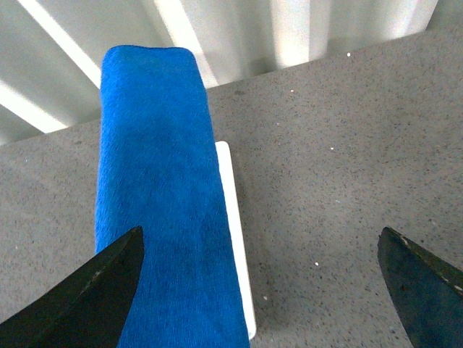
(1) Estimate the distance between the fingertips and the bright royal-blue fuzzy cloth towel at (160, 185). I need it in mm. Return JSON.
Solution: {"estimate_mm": 146}
